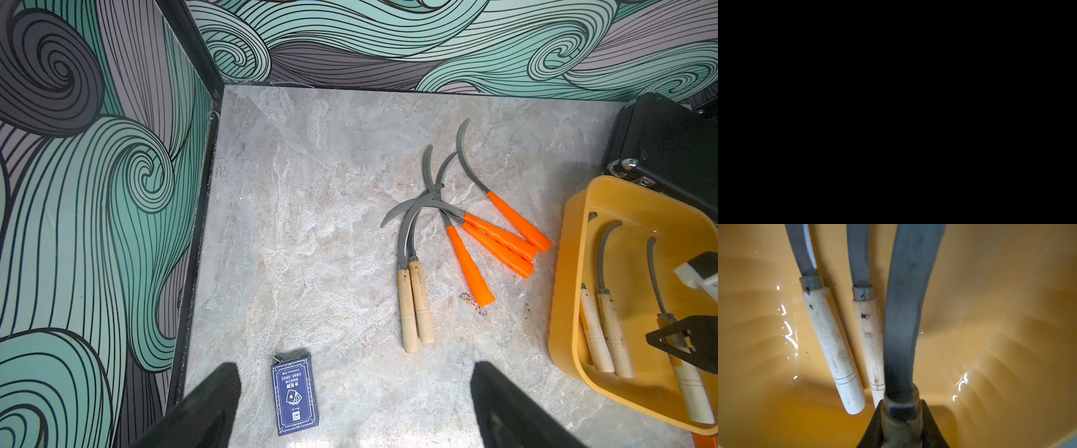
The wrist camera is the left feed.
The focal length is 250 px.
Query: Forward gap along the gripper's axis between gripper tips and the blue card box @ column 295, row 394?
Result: 0.172 m
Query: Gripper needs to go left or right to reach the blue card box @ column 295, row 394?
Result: left
